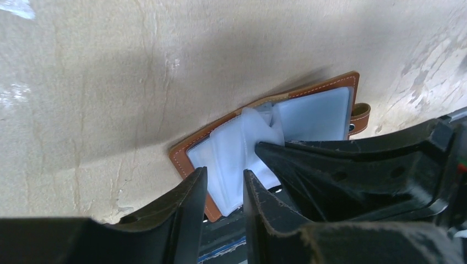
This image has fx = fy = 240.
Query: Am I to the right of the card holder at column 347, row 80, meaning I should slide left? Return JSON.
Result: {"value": false}
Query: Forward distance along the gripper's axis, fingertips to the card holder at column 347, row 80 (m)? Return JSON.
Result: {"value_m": 0.079}
